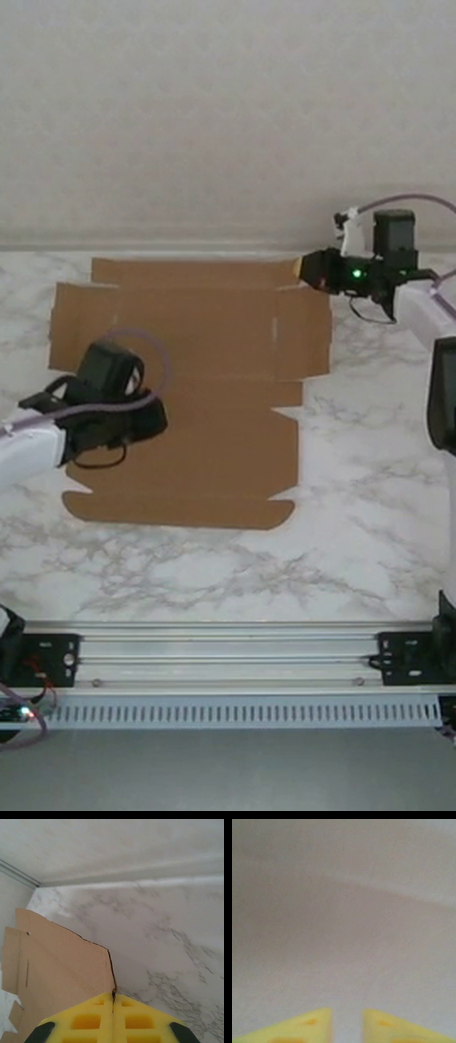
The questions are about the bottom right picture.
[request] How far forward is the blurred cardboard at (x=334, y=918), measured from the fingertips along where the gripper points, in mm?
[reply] Approximately 87 mm.
